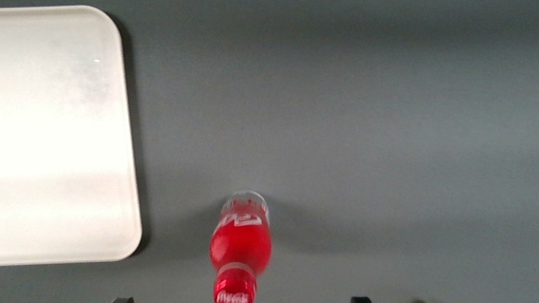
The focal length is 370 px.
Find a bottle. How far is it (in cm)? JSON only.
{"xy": [241, 242], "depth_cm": 28.1}
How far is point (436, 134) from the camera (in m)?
0.398
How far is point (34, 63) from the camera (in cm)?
37.5
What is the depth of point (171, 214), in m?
0.410
